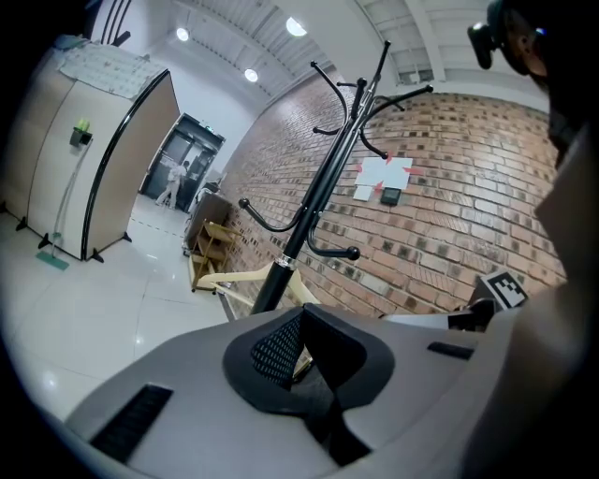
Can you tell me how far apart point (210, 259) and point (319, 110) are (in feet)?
7.520

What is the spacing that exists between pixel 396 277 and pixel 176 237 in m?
2.924

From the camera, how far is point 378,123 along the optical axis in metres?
0.730

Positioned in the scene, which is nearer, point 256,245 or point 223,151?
point 256,245

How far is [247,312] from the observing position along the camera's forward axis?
979 millimetres

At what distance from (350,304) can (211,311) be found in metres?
1.214

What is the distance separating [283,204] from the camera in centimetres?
111.1

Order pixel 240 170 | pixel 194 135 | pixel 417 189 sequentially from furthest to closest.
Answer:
pixel 194 135
pixel 240 170
pixel 417 189

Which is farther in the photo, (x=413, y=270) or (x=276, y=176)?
(x=276, y=176)

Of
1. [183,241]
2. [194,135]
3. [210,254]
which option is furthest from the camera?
[194,135]

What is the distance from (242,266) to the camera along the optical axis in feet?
3.993

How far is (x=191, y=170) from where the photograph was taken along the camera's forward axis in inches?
131.85

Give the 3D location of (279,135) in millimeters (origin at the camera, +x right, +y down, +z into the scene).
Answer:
(-309, -1507, 1778)

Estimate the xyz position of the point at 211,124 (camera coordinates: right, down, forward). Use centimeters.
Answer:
(-272.8, -350.5, 322.3)

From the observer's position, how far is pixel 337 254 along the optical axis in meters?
0.206

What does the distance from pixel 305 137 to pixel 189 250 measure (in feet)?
6.613

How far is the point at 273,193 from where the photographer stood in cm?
127.7

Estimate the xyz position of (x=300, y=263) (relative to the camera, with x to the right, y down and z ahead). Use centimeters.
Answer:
(0.2, 14.5, 80.6)

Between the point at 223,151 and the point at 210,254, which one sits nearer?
the point at 210,254

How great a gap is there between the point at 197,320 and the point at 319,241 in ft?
3.764

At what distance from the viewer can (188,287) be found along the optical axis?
46.45 inches

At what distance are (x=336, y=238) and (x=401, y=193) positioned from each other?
378mm

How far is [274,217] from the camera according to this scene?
112.9 centimetres
